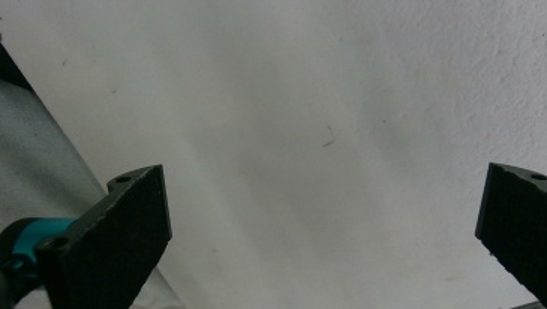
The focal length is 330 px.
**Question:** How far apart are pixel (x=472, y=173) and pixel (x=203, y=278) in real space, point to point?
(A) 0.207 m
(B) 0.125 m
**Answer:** (B) 0.125 m

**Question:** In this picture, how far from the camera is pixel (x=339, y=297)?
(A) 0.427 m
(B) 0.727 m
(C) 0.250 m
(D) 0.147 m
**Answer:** (D) 0.147 m

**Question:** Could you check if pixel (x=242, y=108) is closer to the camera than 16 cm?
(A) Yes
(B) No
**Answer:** (A) Yes

